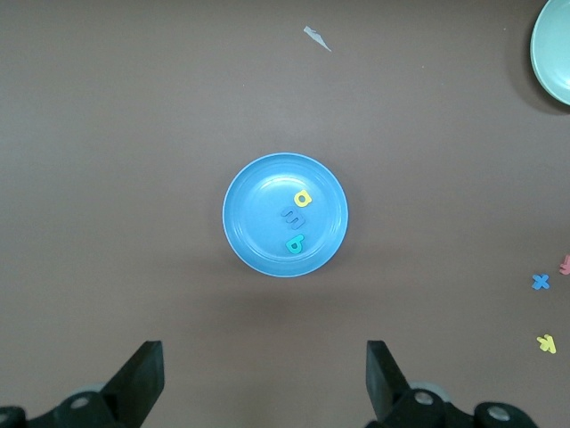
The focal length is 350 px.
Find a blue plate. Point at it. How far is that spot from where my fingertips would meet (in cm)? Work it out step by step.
Where the fingertips would meet: pixel (266, 348), depth ≈ 16.4 cm
Blue plate: pixel (245, 241), depth ≈ 56.0 cm
Ahead = object depth − fingertip depth = 56.0 − 16.4 = 39.6 cm
Right of the fingertips ≈ -5.8 cm
Down from the fingertips ≈ -2.5 cm
Straight-line distance = √(ahead² + right² + down²) = √(39.6² + (-5.8)² + (-2.5)²) = 40.1 cm
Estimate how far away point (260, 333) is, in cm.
59.0
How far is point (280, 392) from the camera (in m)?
0.601
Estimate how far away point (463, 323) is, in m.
0.588
